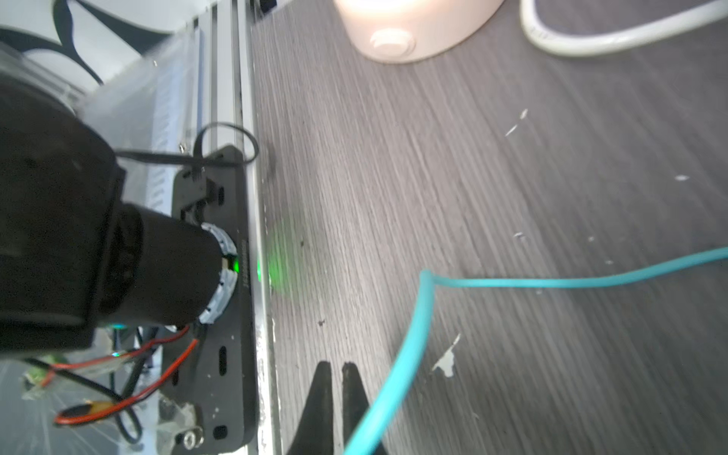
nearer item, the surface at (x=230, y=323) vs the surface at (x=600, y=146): surface at (x=600, y=146)
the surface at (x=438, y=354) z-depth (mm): 121
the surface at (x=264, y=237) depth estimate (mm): 181
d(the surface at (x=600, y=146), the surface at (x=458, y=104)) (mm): 69
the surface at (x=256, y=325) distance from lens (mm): 162
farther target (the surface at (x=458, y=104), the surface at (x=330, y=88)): surface at (x=330, y=88)
